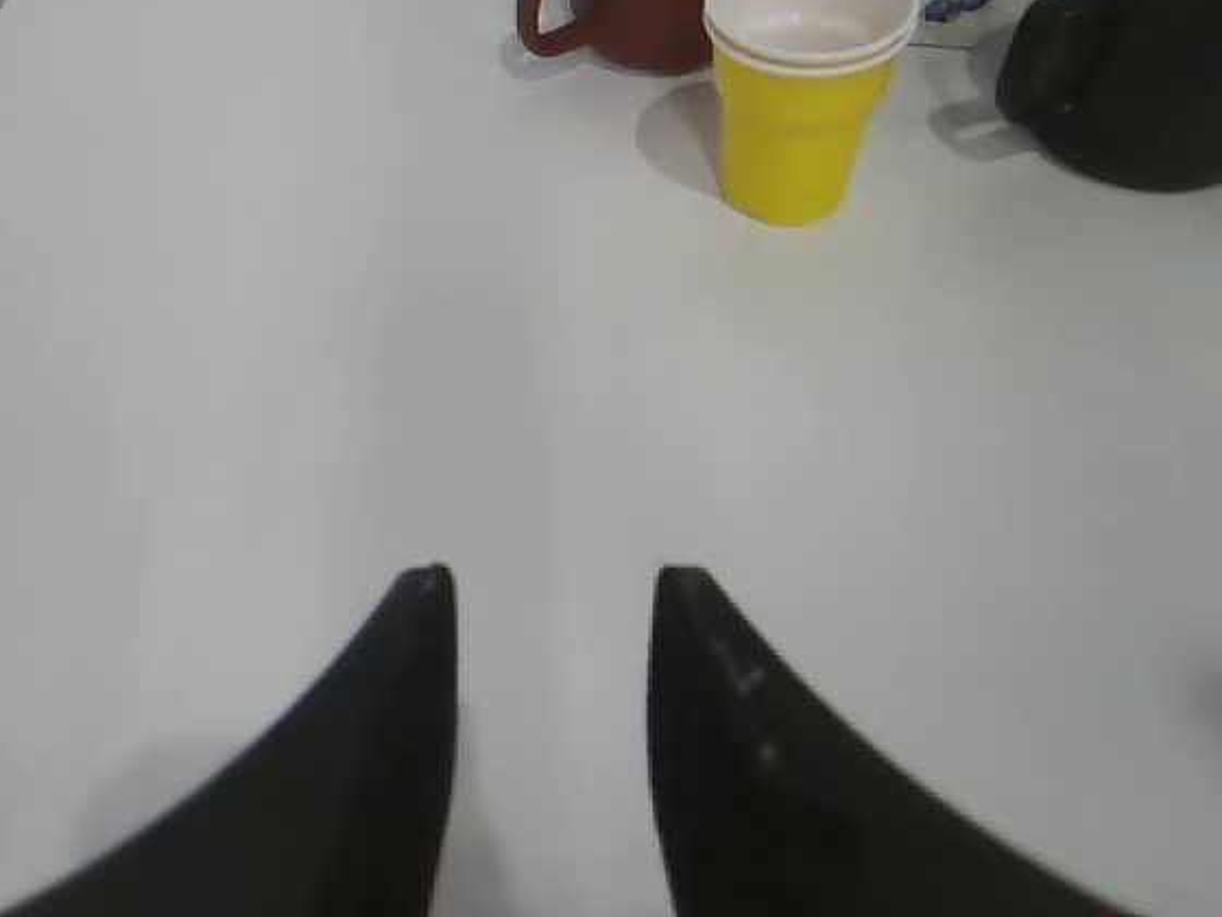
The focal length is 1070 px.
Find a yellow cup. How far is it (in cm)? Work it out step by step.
Location: (806, 77)
Opposite edges: (714, 84), (889, 84)
Size in pixels = 889 - 714 = 175 px
Actual size ≈ 5.9 cm
Depth = focal length · actual size / size in pixels = 1070 · 5.9 / 175 = 36.1 cm
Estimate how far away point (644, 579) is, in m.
0.314
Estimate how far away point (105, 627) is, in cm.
31.7
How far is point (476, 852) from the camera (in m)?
0.268
